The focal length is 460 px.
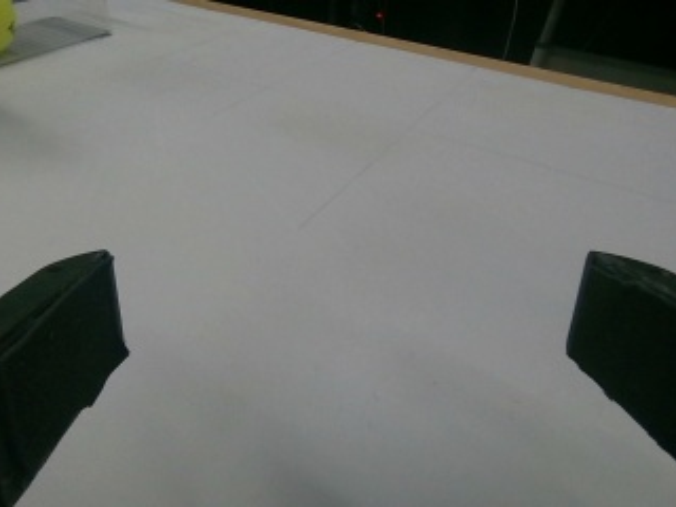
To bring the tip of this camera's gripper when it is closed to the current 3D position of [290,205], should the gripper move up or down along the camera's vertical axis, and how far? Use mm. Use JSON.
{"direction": "up", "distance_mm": 31}

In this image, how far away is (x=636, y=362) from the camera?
82mm

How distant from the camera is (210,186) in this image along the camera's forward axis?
244 mm

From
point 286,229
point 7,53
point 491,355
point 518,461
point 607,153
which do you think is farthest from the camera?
point 7,53

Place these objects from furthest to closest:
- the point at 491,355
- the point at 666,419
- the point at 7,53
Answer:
the point at 7,53 > the point at 491,355 > the point at 666,419

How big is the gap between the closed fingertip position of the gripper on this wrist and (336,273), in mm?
88

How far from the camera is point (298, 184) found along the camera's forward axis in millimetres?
252

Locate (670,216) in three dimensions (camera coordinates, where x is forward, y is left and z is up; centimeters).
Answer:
(25.4, -17.5, 2.0)

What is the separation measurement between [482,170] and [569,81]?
19.9 centimetres

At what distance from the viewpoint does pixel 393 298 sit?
7.55 inches

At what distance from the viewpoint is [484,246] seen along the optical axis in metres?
0.223

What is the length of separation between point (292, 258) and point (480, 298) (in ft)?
0.269

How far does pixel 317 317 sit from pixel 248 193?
9.3 centimetres

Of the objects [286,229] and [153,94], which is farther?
[153,94]

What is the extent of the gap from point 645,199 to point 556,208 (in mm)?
55

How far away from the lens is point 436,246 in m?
0.220

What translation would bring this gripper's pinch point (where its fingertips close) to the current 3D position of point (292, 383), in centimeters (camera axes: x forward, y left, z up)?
(4.4, 1.7, -3.8)

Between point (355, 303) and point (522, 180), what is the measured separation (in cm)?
14.4

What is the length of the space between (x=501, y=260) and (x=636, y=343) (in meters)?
0.138

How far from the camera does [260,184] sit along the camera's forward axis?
249 mm

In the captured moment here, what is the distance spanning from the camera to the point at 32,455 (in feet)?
0.199

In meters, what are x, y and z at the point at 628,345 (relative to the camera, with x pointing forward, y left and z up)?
(0.083, -0.050, -0.016)

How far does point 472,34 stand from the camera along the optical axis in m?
1.627

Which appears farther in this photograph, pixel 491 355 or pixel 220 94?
pixel 220 94

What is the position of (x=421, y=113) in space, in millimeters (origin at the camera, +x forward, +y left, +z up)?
(333, -59, 101)

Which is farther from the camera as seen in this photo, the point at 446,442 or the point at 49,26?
the point at 49,26

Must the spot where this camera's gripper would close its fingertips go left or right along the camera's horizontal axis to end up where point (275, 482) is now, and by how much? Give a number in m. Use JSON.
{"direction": "left", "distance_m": 0.019}
